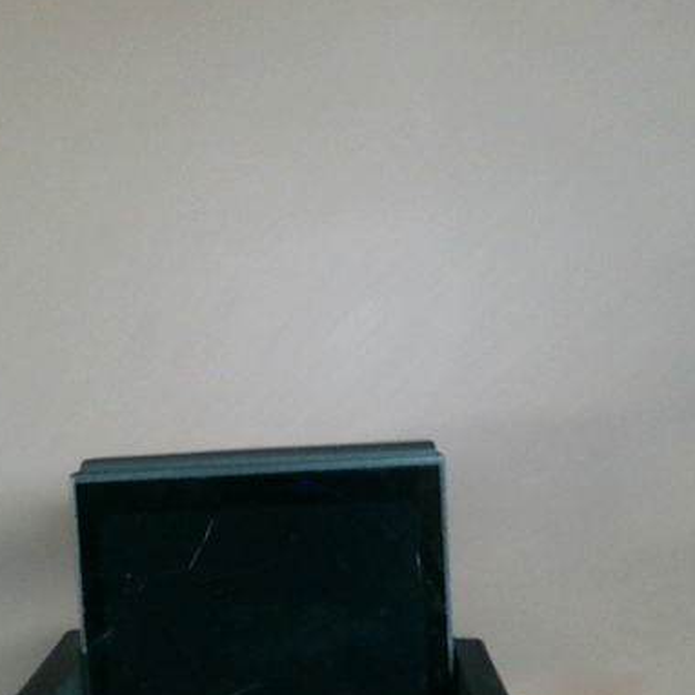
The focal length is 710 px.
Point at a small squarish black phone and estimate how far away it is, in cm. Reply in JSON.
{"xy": [262, 588], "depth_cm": 13.7}
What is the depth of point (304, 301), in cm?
23.8
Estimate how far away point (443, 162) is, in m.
0.243
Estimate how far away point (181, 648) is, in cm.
13.6
